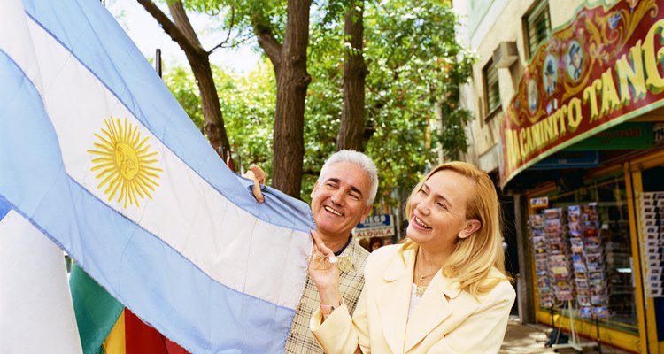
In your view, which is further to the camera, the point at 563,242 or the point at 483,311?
the point at 563,242

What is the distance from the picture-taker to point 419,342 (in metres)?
2.82

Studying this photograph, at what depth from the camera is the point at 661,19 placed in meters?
5.10

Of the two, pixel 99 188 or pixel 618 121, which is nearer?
pixel 99 188

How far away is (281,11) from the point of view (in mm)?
8555

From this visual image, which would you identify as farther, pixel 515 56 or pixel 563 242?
pixel 515 56

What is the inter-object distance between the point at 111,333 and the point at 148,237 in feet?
2.17

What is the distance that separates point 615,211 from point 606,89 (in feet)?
14.5

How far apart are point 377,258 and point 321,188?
1.58ft

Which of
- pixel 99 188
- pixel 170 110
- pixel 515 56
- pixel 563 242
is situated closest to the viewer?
pixel 99 188

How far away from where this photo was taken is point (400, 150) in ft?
58.7

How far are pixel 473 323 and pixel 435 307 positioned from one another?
0.16 m

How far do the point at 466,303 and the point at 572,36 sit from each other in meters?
5.13

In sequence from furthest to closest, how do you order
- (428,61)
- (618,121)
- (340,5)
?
1. (428,61)
2. (340,5)
3. (618,121)

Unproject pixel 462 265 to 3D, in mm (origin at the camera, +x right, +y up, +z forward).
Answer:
(541, -369, 2904)

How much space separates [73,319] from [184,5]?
6723 mm

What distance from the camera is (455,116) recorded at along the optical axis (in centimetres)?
1883

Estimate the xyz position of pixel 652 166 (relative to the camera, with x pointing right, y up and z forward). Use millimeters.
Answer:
(4162, 132, 9117)

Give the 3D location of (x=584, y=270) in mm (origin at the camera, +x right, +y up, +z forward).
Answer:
(3605, -1332, 10000)

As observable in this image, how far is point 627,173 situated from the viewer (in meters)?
9.72

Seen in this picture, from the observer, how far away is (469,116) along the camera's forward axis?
60.8ft

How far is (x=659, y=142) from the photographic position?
830cm

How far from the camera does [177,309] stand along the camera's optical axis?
2.37 meters
